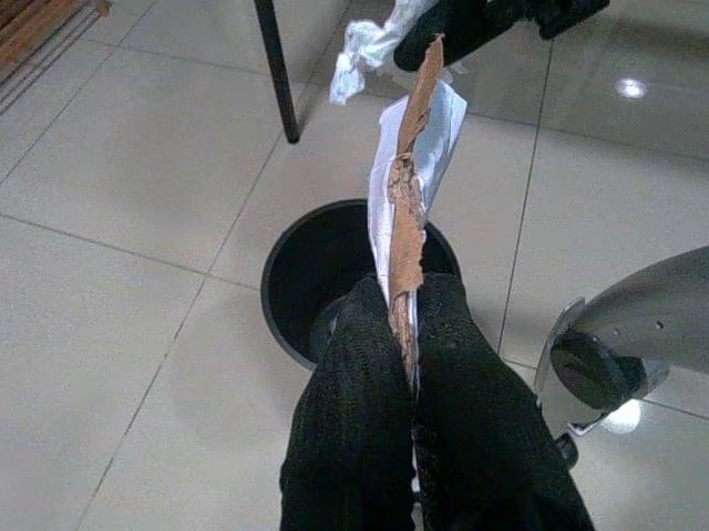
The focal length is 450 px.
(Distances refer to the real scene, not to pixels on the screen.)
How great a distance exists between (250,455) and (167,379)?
0.19m

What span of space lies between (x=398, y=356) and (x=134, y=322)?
826mm

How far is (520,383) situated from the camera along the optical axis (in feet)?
0.20

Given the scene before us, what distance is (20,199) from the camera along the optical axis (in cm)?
89.1

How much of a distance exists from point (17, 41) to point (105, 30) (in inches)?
7.62

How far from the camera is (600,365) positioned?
0.36m

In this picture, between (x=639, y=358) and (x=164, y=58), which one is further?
(x=164, y=58)

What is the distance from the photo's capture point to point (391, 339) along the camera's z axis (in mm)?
72

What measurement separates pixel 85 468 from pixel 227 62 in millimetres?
879

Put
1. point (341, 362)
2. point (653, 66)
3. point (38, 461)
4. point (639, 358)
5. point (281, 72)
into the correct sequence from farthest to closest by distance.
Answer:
point (653, 66)
point (281, 72)
point (38, 461)
point (639, 358)
point (341, 362)

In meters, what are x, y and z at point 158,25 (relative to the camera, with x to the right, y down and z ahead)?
(-0.505, -0.604, 1.105)

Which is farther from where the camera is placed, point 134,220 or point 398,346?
point 134,220

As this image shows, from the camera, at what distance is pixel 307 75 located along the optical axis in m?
1.03

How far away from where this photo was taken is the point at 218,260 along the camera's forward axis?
83.6 centimetres

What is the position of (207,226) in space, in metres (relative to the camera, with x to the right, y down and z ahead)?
(-0.297, -0.080, 0.866)

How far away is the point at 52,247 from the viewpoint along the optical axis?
0.85m

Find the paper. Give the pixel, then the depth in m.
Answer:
[410,210], 0.083 m

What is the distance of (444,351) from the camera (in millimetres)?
69
